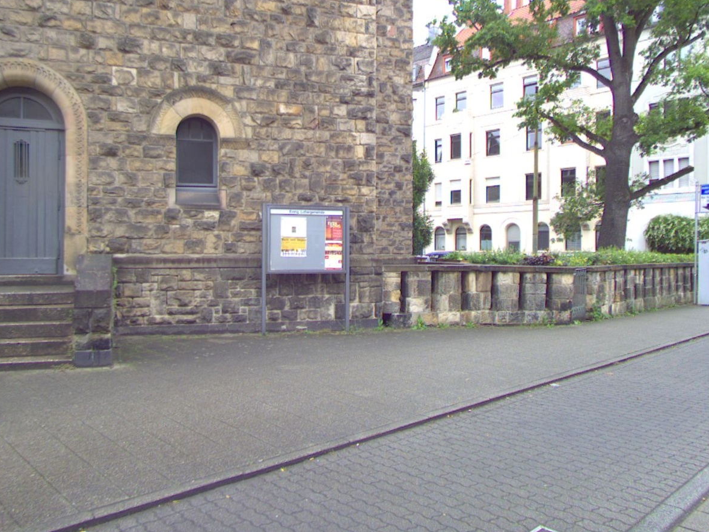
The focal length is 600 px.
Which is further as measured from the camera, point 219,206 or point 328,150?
point 328,150

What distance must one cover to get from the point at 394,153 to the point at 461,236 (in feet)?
125

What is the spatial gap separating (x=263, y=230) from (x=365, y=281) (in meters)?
2.02

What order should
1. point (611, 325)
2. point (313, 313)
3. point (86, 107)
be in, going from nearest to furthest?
point (86, 107)
point (313, 313)
point (611, 325)

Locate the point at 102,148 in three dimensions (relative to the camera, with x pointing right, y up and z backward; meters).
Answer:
(-3.78, 1.69, -8.61)

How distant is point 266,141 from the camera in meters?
9.62

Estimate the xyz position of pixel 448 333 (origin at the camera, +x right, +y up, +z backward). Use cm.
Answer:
(151, -104, -989)

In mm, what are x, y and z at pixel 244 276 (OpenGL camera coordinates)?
(-1763, -163, -9407)

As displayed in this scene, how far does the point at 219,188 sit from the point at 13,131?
315cm

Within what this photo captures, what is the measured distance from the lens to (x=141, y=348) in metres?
7.69

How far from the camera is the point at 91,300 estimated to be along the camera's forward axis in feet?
21.5

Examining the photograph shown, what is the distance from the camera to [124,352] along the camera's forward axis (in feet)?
24.2

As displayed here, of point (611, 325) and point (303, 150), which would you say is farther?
point (611, 325)

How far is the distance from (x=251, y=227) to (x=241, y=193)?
543 millimetres

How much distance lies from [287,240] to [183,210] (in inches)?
67.0

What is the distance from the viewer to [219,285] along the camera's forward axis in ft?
30.3

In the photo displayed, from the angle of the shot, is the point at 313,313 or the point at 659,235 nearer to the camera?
the point at 313,313

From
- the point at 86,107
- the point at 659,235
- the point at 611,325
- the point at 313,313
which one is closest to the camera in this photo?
the point at 86,107

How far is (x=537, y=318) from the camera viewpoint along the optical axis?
1149cm

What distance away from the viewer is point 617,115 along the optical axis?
26.2 meters

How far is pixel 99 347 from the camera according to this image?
6.56 meters

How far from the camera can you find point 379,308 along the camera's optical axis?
33.7 feet

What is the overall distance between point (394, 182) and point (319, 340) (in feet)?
20.1
